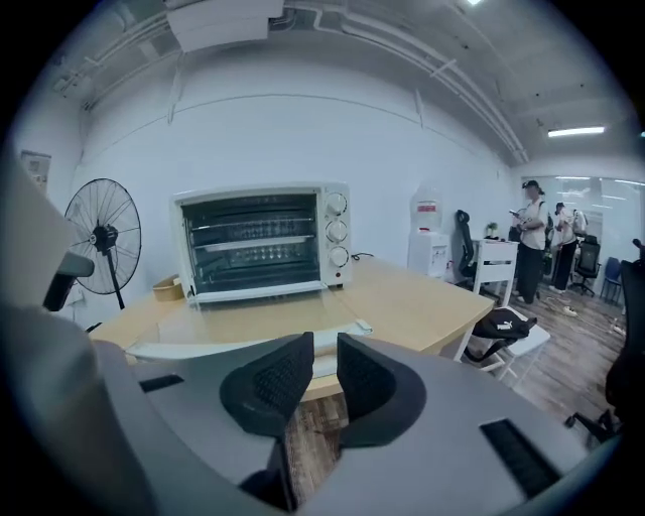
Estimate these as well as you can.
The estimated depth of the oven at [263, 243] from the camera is 14 in.
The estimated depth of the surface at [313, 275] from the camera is 15 in.
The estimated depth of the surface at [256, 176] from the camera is 41 in.
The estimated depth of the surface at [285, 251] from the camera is 15 in.
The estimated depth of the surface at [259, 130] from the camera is 38 in.
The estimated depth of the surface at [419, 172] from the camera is 54 in.
